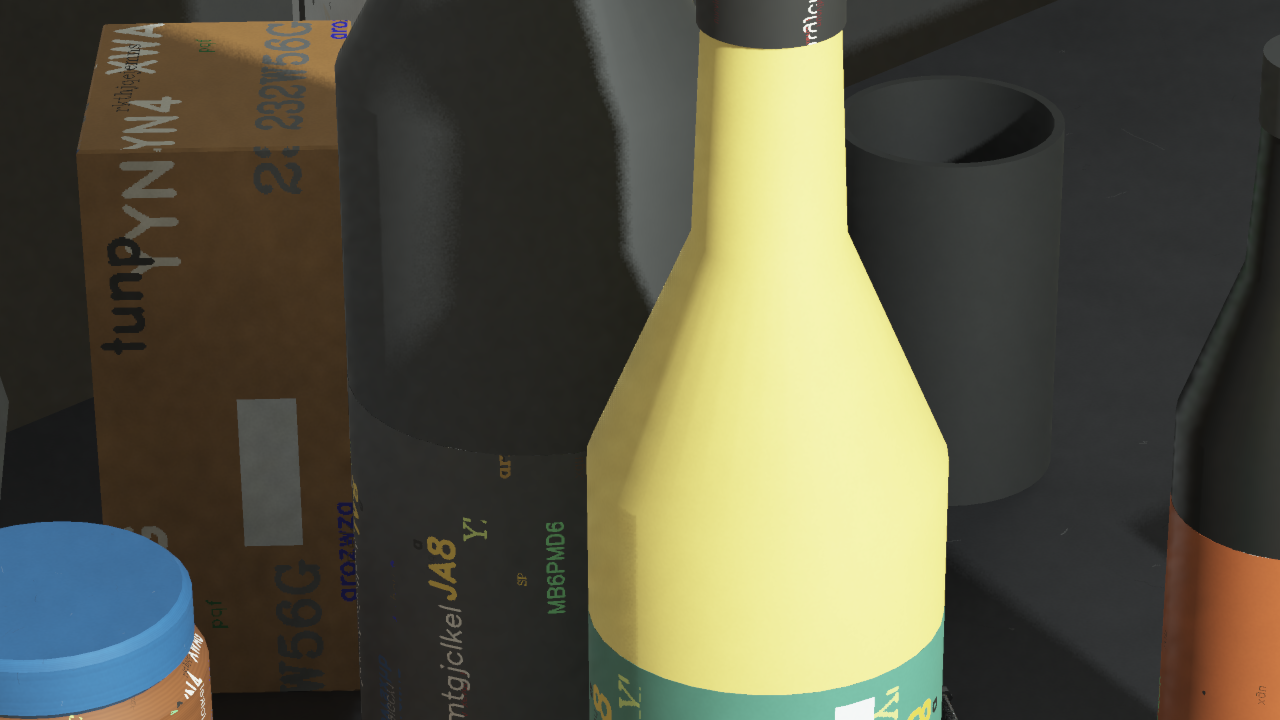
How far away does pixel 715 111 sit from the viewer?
0.838 m

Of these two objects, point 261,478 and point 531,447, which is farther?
point 261,478

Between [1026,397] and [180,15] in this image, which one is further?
[180,15]

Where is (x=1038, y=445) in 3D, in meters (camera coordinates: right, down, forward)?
(0.119, 0.025, 1.255)

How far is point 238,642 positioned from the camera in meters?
1.147

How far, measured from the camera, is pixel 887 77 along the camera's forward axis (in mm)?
1535

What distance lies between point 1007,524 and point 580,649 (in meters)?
0.291

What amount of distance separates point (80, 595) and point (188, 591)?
0.024m

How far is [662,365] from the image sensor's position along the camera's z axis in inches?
33.81

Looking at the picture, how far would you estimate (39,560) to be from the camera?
37.59 inches

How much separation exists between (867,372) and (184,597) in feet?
0.585

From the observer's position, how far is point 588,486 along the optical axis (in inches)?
34.69

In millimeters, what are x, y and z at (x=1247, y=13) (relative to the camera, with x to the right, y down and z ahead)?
(229, -131, 1588)

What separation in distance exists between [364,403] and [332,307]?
0.444 feet

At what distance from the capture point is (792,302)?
33.36 inches

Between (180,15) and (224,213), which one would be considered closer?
(224,213)

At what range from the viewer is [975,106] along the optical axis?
1256 millimetres
